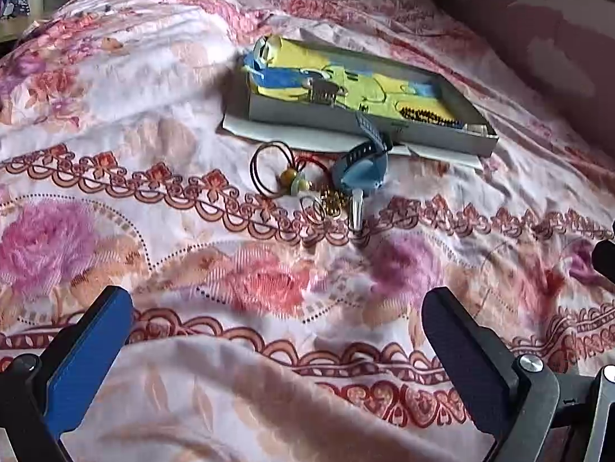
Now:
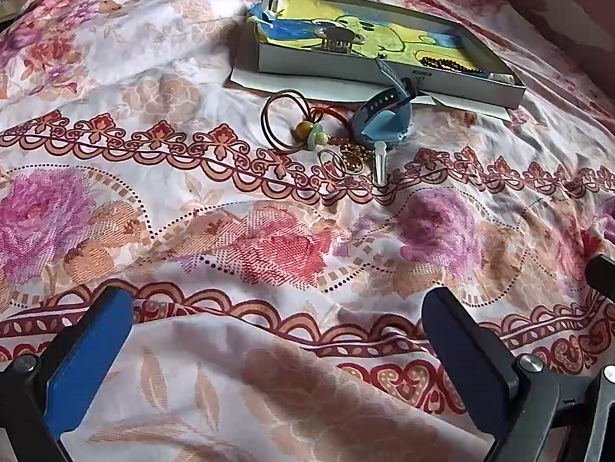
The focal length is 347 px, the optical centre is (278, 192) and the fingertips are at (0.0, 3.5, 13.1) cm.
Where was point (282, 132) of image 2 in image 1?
[269, 179]
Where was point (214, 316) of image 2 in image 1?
[209, 337]
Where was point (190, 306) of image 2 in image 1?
[188, 329]
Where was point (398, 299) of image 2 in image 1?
[367, 330]
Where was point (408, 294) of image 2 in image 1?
[376, 326]
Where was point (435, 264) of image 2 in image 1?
[401, 301]
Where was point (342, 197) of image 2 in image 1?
[321, 240]
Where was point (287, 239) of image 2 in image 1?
[271, 276]
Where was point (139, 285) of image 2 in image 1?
[141, 309]
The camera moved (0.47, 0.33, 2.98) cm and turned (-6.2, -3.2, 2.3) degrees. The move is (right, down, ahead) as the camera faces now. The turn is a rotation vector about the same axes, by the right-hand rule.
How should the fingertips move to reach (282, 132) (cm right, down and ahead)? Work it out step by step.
Match in image 1: (269, 179)
Lens distortion: small
Corrected for the turn = (269, 179) rotated by (6.2, 3.2, -2.3) degrees = (287, 141)
Shift in y = 141 - 132 = 9 px, too small to triangulate
Estimated depth ≈ 29.9 cm
Right of the camera = (x - centre x) · depth / focal length = (282 - 278) · 29.9 / 347 = 0.3 cm
Down from the camera = (y - centre y) · depth / focal length = (132 - 192) · 29.9 / 347 = -5.2 cm
From the fingertips = (right, down, depth) - fingertips = (0.3, -5.2, 29.9) - (0.0, 3.5, 13.1) = (0.3, -8.7, 16.8) cm
Between the fingers? no
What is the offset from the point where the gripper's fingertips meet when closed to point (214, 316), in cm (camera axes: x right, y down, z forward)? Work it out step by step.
Match in image 1: (209, 337)
Lens distortion: significant, but it mostly cancels in the depth
Corrected for the turn = (209, 337) rotated by (6.2, 3.2, -2.3) degrees = (236, 296)
Shift in x = 236 - 214 = 22 px
Pixels from centre = 236 - 278 = -42 px
Depth = (focal length · move right - pixels from centre · move ahead) / shift = (347 · 0.47 - (-42) · 2.98) / 22 = (163.09 - (-125.16)) / 22 = 288.25 / 22 = 13.1 cm
Right of the camera ≈ -2.6 cm
Down from the camera ≈ 5.0 cm
From the fingertips = (right, down, depth) - fingertips = (-2.6, 5.0, 13.1) - (0.0, 3.5, 13.1) = (-2.6, 1.5, 0.0) cm
Between the fingers? maybe
